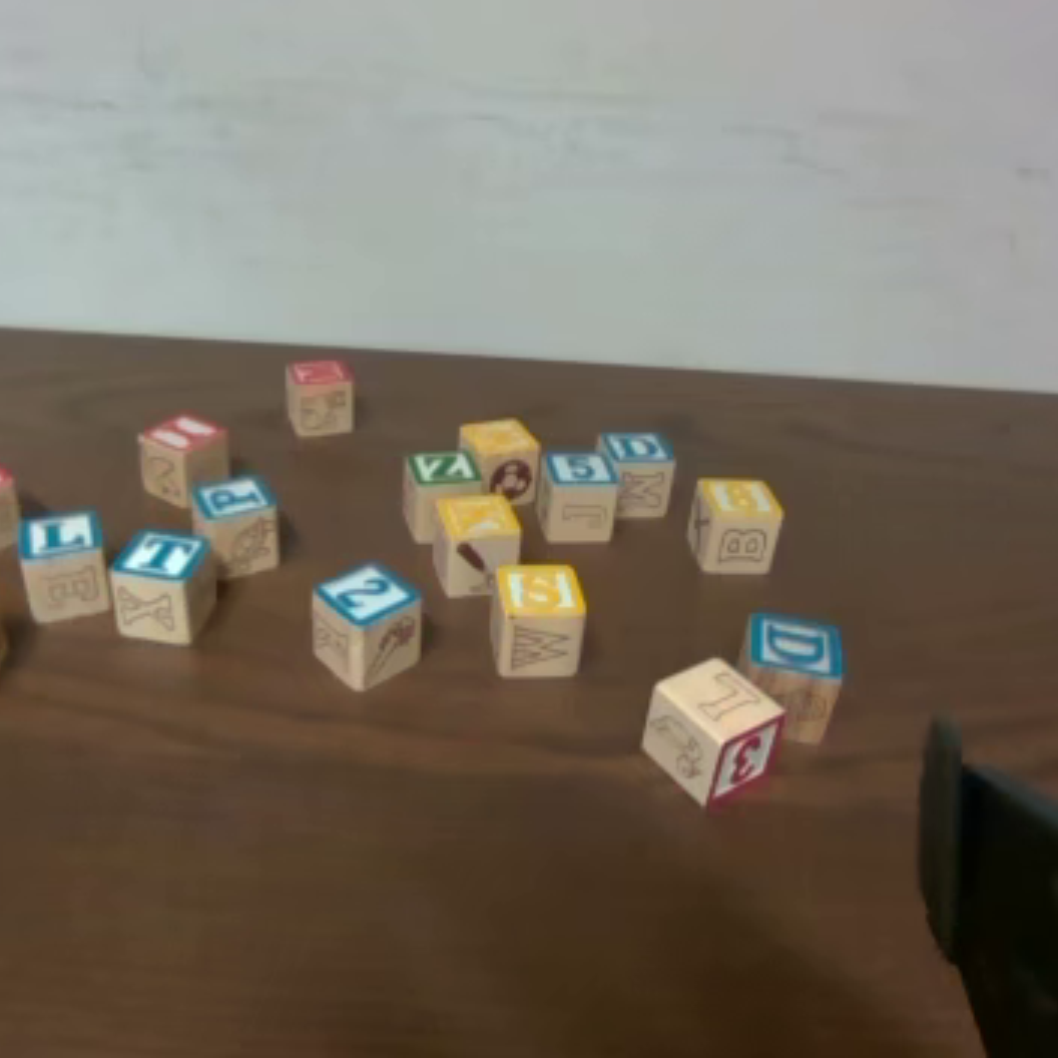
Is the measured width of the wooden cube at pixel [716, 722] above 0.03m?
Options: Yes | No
Yes
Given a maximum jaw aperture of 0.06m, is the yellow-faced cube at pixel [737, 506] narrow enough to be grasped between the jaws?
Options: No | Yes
Yes
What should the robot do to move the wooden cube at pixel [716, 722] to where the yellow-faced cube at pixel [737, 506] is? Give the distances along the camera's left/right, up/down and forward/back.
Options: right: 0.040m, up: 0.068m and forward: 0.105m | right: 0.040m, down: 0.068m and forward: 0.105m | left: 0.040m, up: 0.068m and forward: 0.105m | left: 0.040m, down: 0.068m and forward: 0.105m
right: 0.040m, up: 0.068m and forward: 0.105m
